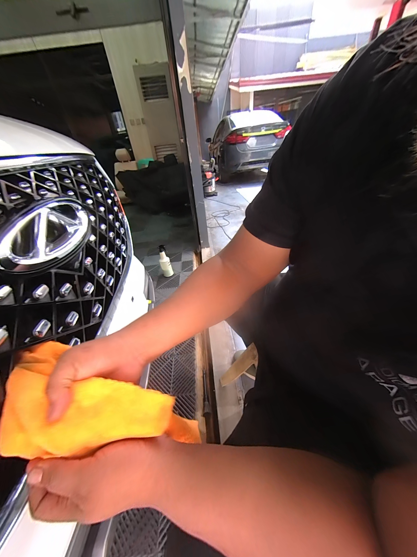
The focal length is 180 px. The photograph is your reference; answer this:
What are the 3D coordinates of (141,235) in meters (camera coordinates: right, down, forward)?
(-0.925, -0.595, 2.513)

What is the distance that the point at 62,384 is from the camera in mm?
199

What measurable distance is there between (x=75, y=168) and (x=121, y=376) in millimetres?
485

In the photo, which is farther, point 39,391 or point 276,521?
point 39,391

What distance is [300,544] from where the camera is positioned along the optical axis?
0.524ft

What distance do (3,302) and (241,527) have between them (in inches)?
13.70

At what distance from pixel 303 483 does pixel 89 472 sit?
22.3 centimetres

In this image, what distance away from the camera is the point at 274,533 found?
168mm

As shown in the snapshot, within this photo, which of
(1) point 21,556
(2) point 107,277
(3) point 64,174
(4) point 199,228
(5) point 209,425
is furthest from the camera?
(4) point 199,228

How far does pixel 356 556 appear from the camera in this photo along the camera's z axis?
152 mm

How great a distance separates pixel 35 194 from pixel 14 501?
1.373ft

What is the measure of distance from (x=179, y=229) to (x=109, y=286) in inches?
87.15

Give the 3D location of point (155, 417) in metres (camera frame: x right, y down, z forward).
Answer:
(-0.065, 0.172, 0.225)

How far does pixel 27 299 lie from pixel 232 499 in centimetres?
34.4

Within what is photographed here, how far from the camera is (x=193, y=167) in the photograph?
5.519 ft

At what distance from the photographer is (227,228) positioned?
99.89 inches

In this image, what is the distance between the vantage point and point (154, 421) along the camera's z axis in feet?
0.730

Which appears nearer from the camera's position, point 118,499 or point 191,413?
point 118,499

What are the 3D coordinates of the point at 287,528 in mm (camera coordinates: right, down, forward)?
(73, 230, 168)

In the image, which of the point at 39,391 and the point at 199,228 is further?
the point at 199,228

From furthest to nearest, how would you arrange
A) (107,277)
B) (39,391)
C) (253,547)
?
(107,277), (39,391), (253,547)

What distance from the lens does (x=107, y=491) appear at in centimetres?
17.7

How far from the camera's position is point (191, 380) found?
89.2 centimetres
